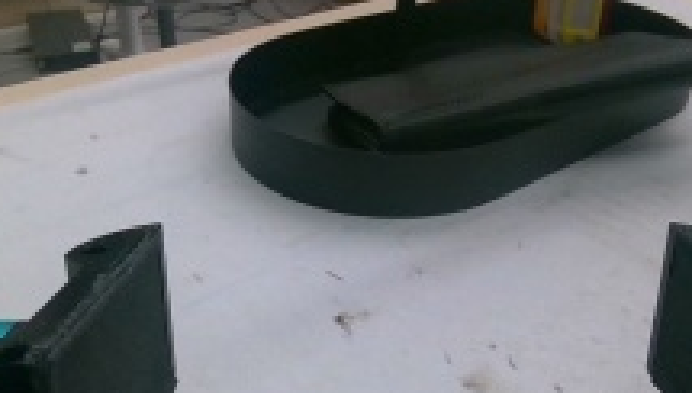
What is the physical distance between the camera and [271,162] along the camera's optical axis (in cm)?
30.3

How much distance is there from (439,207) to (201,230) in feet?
0.326

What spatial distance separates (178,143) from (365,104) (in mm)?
99

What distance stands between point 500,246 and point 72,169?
0.196 metres

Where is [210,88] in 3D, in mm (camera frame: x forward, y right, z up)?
(408, -77, 61)

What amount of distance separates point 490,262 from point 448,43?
0.232 m

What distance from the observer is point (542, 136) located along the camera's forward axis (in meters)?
0.309

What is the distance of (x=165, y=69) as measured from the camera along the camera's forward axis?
0.432m

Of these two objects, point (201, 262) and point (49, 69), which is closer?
point (201, 262)

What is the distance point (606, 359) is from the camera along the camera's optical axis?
0.226m

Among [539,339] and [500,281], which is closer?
[539,339]

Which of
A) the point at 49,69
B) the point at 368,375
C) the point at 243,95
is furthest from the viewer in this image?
the point at 49,69

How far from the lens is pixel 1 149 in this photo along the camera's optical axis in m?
0.340

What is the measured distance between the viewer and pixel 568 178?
0.328m

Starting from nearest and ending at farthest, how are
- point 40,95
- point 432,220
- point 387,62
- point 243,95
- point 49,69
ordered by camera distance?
point 432,220 < point 243,95 < point 40,95 < point 387,62 < point 49,69

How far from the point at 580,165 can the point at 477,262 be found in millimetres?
100

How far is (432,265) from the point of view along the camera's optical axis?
0.268 meters

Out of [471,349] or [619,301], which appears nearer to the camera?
[471,349]

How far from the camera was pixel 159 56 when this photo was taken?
1.562ft

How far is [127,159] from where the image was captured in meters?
0.334

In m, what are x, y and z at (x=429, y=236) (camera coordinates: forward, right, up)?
(0.284, 0.034, -0.017)

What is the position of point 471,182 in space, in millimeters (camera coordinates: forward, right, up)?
(294, 53, 6)

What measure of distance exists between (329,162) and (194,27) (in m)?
2.216
